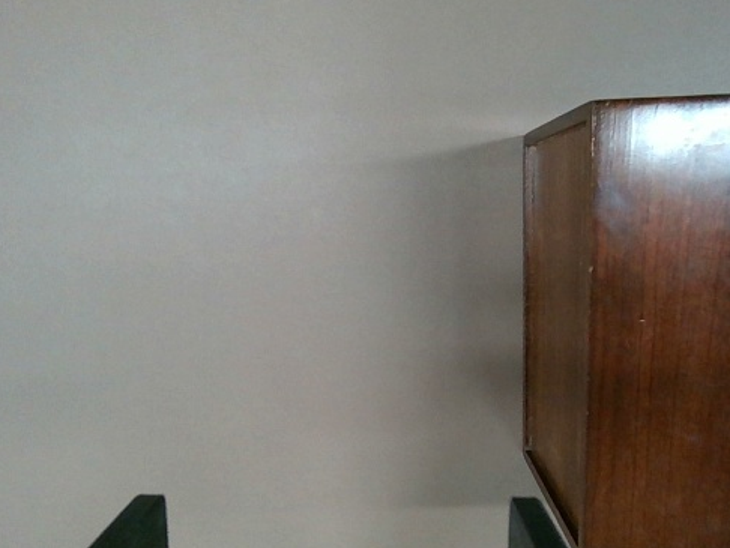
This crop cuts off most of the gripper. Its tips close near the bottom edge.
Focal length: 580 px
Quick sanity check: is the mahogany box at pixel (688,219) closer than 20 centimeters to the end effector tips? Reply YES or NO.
NO

